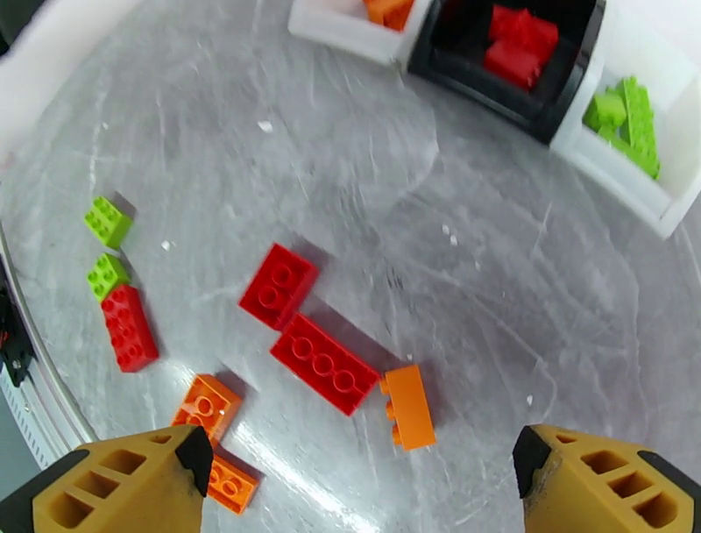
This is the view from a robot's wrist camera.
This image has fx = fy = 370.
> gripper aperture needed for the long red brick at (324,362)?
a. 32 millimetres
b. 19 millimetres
a. 32 millimetres
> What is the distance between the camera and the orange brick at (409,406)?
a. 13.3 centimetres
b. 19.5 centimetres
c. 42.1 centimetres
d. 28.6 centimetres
b. 19.5 centimetres
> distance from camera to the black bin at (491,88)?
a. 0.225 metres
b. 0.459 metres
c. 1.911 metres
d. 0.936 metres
a. 0.225 metres
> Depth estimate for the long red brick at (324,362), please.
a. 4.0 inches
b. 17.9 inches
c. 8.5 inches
c. 8.5 inches
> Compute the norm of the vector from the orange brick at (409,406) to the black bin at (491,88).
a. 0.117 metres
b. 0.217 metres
b. 0.217 metres
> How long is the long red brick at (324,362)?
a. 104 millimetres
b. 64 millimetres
b. 64 millimetres
